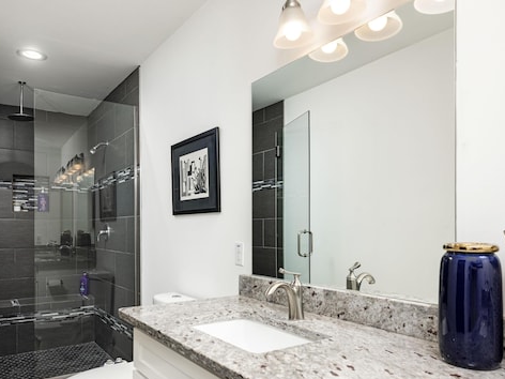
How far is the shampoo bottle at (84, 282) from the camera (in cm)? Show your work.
Endpoints: (84, 272), (84, 296)
Actual span ≈ 19.1 cm
Span in pixels = 296 - 272 = 24 px
Focal length ≈ 390 px
Depth = focal length × actual span / span in pixels = 390 × 19.1 / 24 = 310.4 cm
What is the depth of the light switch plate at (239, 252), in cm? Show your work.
Endpoints: (239, 242), (239, 266)
Actual span ≈ 11.8 cm
Span in pixels = 266 - 242 = 24 px
Depth = focal length × actual span / span in pixels = 390 × 11.8 / 24 = 191.8 cm
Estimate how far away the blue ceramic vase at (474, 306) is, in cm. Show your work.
Endpoints: (470, 242), (470, 369)
Actual span ≈ 27.7 cm
Span in pixels = 369 - 242 = 127 px
Depth = focal length × actual span / span in pixels = 390 × 27.7 / 127 = 85.1 cm
